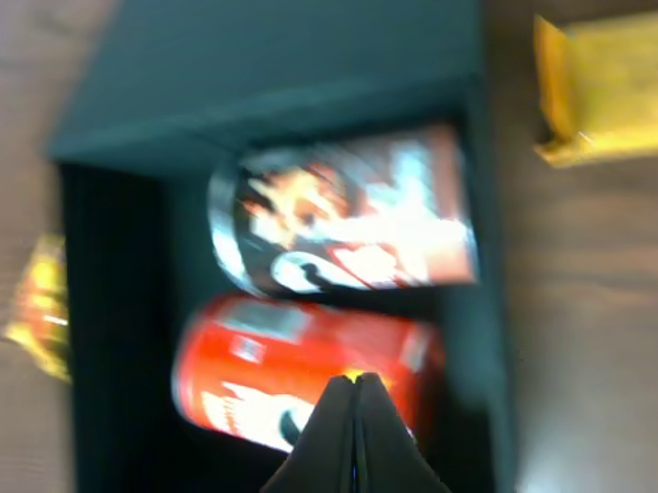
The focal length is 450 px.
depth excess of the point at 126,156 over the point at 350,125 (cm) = 3.3
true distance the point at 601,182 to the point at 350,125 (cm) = 11.7
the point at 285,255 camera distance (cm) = 19.1
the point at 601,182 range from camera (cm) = 19.6
